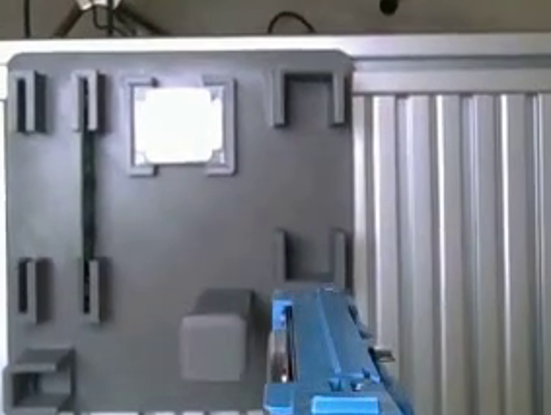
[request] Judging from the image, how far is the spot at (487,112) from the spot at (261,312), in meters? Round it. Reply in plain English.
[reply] The distance is about 0.18 metres.
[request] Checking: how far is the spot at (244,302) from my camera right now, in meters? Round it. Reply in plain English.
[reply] 0.41 metres from the camera.
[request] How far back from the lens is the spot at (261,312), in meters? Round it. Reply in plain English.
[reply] I'd say 0.46 metres.
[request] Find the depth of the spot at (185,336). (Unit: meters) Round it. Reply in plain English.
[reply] Depth: 0.33 metres.
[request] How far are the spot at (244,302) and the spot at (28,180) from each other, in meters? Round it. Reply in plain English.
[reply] Estimated: 0.16 metres.
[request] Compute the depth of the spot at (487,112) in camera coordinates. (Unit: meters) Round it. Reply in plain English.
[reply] 0.47 metres from the camera.
